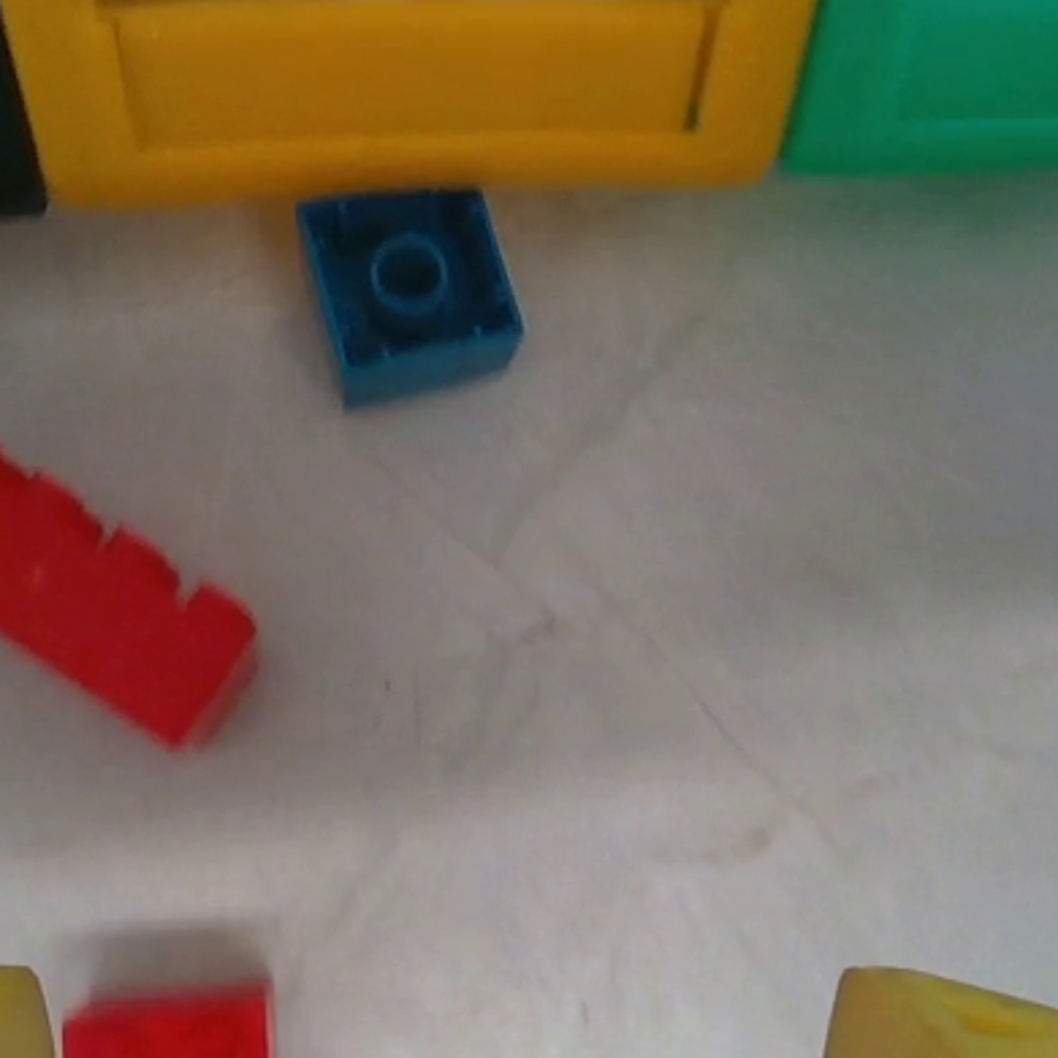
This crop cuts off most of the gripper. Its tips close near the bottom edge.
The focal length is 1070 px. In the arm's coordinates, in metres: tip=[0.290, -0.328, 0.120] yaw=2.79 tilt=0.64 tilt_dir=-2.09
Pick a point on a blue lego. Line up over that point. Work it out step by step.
Blue lego: pixel (421, 310)
Going straight down, the gripper lands at: (369, 920)
Offset right in the image ≈ 0.007 m
Offset up in the image ≈ 0.102 m
Image right, in the arm's axes = (cos(yaw), sin(yaw)) = (cos(2.79), sin(2.79)) = (-0.939, 0.344)
Image up, in the arm's axes = (-sin(yaw), cos(yaw)) = (-0.344, -0.939)
Move = offset right * image right + offset up * image up = 0.007 * (-0.939, 0.344) + 0.102 * (-0.344, -0.939) = (-0.042, -0.093) m
Goal = tip + move = (0.290, -0.328) + (-0.042, -0.093) = (0.248, -0.421) m
Length of the move = sqrt((-0.042)^2 + (-0.093)^2) = 0.102 m
Already lined up (within 0.02 m)? 0.102 >= 0.02, so no
